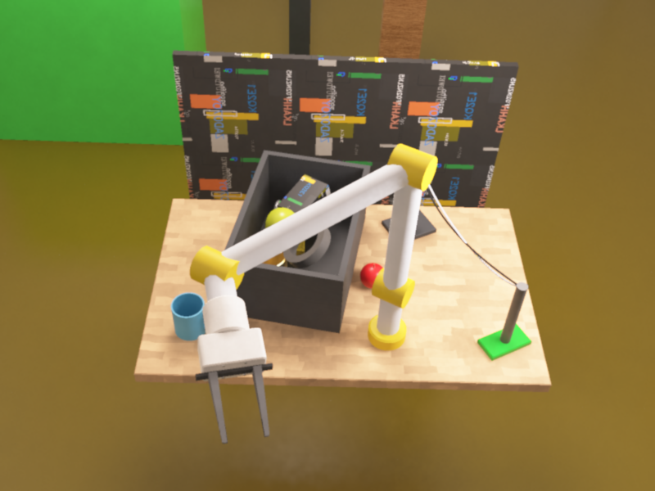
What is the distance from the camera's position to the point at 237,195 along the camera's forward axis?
2288 millimetres

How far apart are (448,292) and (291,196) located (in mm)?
428

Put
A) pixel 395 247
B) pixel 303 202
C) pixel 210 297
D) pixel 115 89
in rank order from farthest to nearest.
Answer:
pixel 115 89 > pixel 303 202 > pixel 395 247 > pixel 210 297

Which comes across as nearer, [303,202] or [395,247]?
[395,247]

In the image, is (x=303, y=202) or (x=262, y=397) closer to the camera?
(x=262, y=397)

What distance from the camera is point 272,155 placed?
1.834m

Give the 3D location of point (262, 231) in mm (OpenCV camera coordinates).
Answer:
(-110, -23, 1288)

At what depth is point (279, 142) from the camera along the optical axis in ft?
7.042

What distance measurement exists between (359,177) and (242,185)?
1.756ft

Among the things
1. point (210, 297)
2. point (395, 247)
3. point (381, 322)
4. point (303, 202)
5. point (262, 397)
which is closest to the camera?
point (262, 397)

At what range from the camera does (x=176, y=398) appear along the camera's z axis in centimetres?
241.9

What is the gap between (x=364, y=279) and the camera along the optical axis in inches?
68.51

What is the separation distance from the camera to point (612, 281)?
284.4 cm

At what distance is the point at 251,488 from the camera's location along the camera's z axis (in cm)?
221.1

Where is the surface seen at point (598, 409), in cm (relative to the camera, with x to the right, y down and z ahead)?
(86.6, 52.5, 244.6)

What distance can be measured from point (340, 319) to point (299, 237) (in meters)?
0.400

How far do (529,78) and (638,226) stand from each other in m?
1.086

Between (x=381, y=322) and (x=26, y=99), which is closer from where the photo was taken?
(x=381, y=322)

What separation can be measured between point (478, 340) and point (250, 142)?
34.76 inches

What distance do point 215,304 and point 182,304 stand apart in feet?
1.534

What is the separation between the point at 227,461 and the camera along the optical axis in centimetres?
227.1

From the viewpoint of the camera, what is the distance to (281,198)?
1928mm

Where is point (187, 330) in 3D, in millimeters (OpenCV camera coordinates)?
(-296, 179, 1619)
